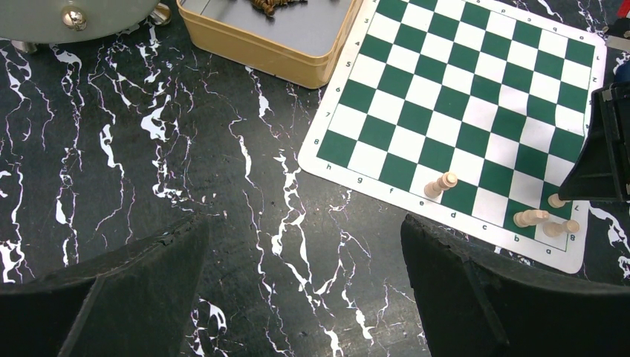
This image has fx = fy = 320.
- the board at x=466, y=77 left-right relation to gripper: Right
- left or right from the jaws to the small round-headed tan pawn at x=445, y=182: Right
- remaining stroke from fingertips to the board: 0.279 m
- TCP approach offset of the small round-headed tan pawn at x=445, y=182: 0.122 m
